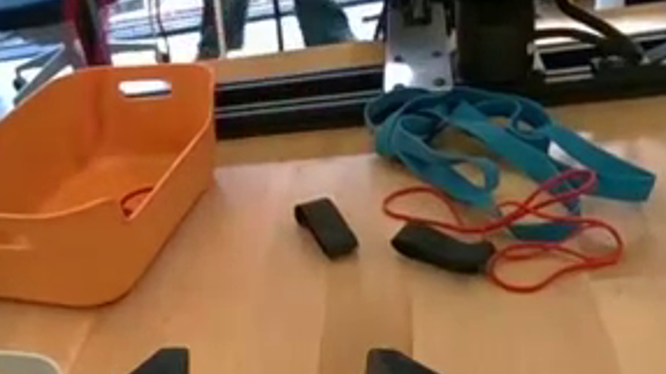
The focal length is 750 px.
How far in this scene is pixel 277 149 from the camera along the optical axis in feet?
1.892

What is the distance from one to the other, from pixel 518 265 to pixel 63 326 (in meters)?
0.263

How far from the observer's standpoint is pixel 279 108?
0.605m

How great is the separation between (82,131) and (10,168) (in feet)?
0.261

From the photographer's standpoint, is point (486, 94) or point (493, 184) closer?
point (493, 184)

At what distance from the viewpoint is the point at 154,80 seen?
565mm

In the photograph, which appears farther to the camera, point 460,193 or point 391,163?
point 391,163

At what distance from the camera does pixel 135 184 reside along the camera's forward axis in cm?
56.1

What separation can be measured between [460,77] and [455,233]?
0.178 metres

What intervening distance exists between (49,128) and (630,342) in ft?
1.362

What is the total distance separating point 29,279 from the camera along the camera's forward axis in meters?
0.432

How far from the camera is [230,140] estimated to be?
602 millimetres

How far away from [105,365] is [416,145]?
248mm

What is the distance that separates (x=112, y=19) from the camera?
263.7 cm

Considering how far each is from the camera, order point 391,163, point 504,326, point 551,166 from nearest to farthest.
1. point 504,326
2. point 551,166
3. point 391,163

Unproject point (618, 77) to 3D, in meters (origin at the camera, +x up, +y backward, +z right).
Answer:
(0.074, -0.567, 0.195)

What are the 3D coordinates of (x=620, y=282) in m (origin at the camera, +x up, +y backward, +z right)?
(-0.050, -0.408, 0.145)

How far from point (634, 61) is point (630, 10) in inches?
5.84

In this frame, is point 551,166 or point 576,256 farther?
point 551,166

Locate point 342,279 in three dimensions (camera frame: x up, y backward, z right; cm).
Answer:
(-5.4, -43.6, 0.4)

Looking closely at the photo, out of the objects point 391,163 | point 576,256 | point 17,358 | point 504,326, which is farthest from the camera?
point 391,163

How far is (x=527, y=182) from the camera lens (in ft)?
1.618

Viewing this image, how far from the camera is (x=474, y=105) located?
54.8 cm
